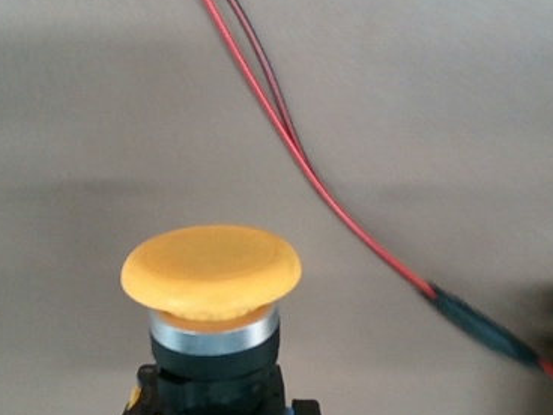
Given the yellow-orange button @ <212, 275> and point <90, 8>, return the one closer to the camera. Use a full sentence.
Comparing the yellow-orange button @ <212, 275> with point <90, 8>, the nearer to the camera is the yellow-orange button @ <212, 275>.

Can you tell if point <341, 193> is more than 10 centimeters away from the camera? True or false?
true

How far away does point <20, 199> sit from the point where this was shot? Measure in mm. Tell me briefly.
The distance between the lens and point <20, 199> is 220 millimeters.

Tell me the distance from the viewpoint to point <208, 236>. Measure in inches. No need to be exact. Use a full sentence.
From the viewpoint of this photo, point <208, 236> is 6 inches away.

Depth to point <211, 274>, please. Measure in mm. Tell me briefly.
The z-distance from the camera to point <211, 274> is 127 millimeters.

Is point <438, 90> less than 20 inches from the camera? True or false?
true

